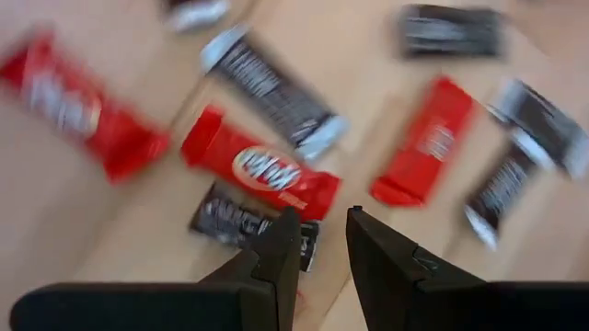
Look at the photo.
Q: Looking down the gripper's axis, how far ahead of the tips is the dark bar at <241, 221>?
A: 0.051 meters from the fingertips.
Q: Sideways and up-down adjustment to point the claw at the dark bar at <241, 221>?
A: 0.042 meters to the left and 0.030 meters down.
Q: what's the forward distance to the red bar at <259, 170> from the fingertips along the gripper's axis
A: Looks like 0.060 meters.
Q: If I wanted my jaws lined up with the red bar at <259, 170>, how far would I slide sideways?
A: Best guess: 0.031 meters to the left.
